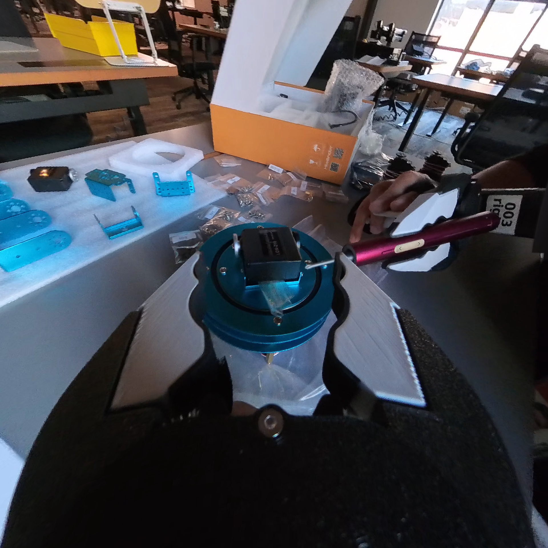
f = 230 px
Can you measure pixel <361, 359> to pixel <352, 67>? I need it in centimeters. Approx. 73.5 centimetres.
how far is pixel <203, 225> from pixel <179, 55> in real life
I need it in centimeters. Approx. 357.2 centimetres.
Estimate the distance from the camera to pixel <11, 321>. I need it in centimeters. Approx. 21.3 centimetres.
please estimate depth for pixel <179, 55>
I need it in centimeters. Approx. 269.4 centimetres.
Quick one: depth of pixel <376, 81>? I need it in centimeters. Approx. 55.3 centimetres.
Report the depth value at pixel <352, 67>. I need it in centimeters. Approx. 55.7 centimetres.
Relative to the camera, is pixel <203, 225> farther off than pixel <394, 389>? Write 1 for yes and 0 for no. 1
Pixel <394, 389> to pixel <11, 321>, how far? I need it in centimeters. Approx. 31.4 centimetres.
